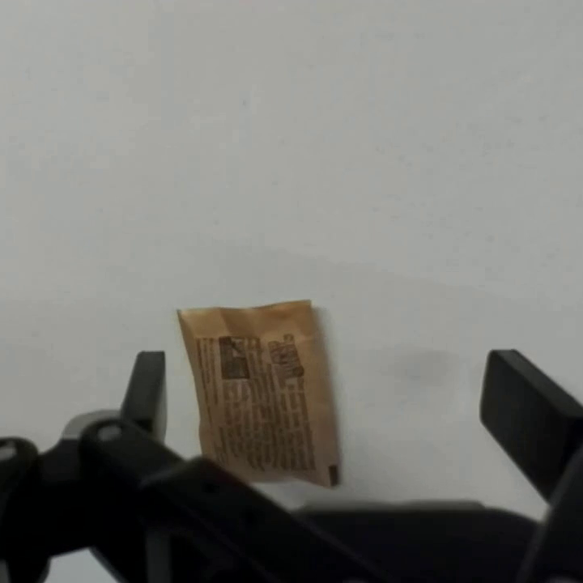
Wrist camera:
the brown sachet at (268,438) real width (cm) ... 4.6
